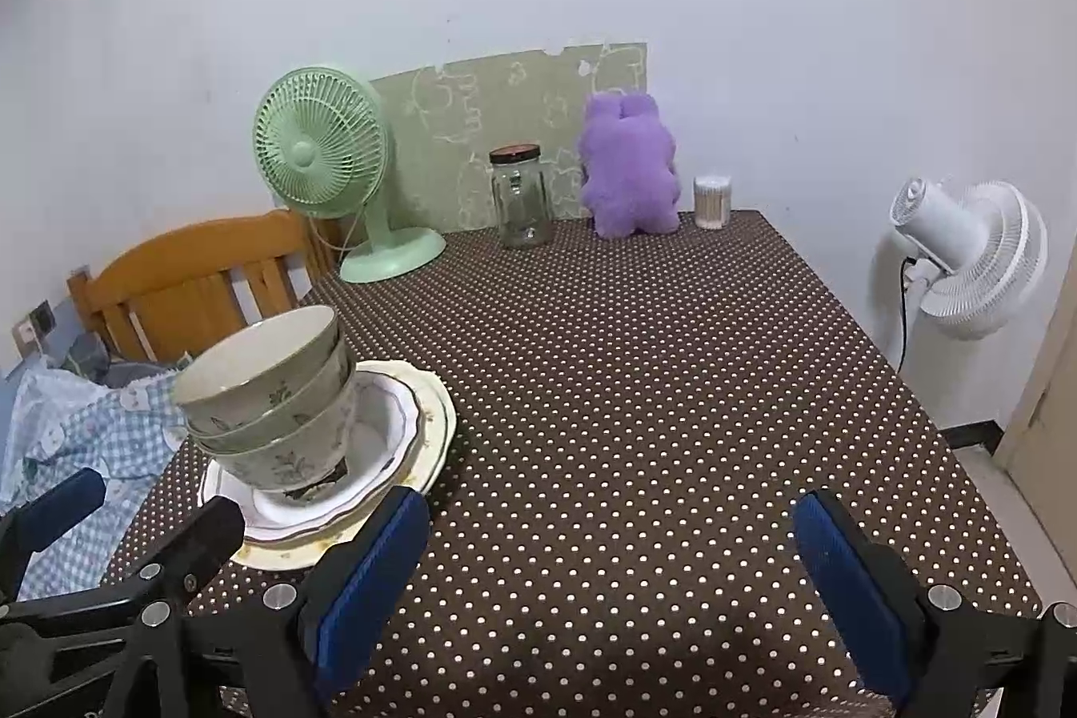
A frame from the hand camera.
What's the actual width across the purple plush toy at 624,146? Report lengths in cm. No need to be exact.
13 centimeters, roughly.

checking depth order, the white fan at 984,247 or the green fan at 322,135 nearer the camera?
Closer: the green fan

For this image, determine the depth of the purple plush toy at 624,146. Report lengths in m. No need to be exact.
Depth: 0.64 meters.

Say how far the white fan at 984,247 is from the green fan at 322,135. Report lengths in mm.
Roughly 946 millimeters.

